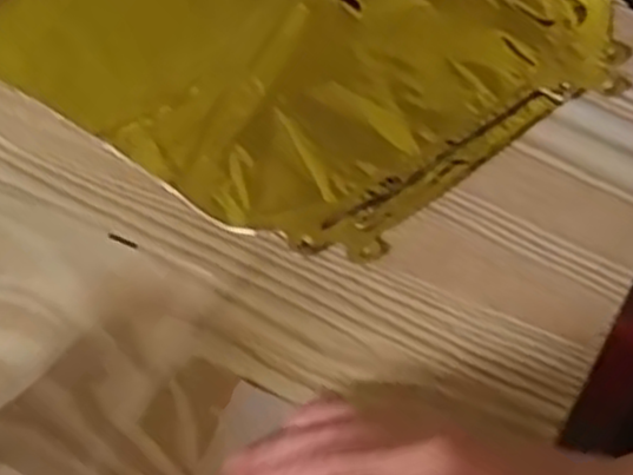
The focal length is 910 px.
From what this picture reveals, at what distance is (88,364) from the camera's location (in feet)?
1.243

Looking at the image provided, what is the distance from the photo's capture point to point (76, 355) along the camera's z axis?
38.1cm

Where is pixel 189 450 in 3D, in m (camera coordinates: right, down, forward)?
(-0.051, 0.086, 0.360)

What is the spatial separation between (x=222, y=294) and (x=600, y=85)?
0.216 meters

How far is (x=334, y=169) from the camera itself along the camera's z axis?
0.437m

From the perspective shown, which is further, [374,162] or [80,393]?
[374,162]

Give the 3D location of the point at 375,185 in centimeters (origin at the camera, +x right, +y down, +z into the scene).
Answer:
(2.7, -2.3, 43.4)

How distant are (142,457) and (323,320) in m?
0.098

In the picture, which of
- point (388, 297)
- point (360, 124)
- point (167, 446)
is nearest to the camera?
point (167, 446)

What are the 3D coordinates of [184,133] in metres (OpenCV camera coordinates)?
(-0.065, -0.050, 0.448)

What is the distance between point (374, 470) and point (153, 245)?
17.0 cm

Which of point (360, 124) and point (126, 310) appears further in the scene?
point (360, 124)

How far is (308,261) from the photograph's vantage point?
0.411 m

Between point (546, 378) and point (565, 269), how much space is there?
55mm

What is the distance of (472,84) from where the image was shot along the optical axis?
0.466 meters

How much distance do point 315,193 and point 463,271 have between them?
76mm

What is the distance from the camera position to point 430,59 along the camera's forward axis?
47.1 cm

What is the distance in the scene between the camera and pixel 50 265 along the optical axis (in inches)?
15.99

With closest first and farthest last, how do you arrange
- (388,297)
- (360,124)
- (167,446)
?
(167,446), (388,297), (360,124)

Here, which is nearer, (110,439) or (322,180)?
(110,439)

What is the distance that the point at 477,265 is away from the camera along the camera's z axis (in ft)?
1.357

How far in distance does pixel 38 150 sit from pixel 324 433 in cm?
21.5

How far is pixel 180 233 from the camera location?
1.366ft
